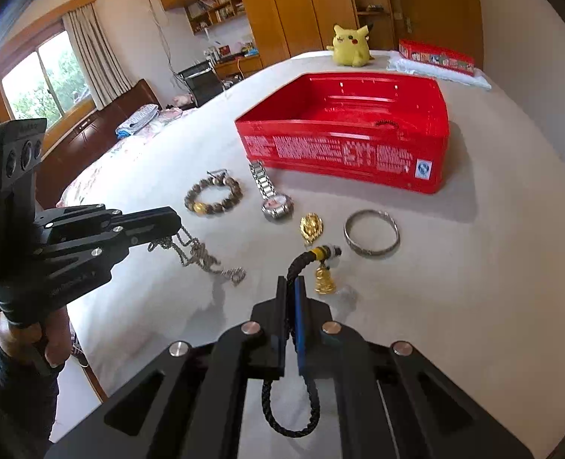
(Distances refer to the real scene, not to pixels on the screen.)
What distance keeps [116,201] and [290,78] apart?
59.7 centimetres

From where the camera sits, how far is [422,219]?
0.608ft

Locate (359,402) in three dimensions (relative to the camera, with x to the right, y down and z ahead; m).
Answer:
(0.020, 0.045, 0.045)

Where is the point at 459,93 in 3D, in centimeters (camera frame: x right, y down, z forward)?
(43.6, -33.8, 36.6)

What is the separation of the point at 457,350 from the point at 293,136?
0.252 metres

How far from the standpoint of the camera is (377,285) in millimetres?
161

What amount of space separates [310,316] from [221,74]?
3.075 metres

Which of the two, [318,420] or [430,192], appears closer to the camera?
[318,420]

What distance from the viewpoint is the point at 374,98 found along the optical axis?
0.343 metres

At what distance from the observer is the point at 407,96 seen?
12.07 inches

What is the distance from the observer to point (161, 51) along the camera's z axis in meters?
2.014

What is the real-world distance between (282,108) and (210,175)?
16.1 centimetres

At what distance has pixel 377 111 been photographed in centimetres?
34.1

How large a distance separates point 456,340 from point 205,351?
159 mm

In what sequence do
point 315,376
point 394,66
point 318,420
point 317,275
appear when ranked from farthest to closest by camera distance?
point 394,66 → point 317,275 → point 318,420 → point 315,376

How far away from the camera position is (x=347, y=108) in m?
0.371

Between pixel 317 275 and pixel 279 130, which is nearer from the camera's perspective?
pixel 317 275

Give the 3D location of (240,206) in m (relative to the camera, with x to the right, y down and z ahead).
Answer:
(-0.048, -0.026, 0.258)

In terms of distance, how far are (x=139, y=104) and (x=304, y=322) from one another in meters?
2.953

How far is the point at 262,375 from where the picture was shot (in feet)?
0.219

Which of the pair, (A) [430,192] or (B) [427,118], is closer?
(A) [430,192]

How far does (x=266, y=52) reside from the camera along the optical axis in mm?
1935

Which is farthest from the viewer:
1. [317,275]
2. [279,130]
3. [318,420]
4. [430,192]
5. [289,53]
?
[289,53]
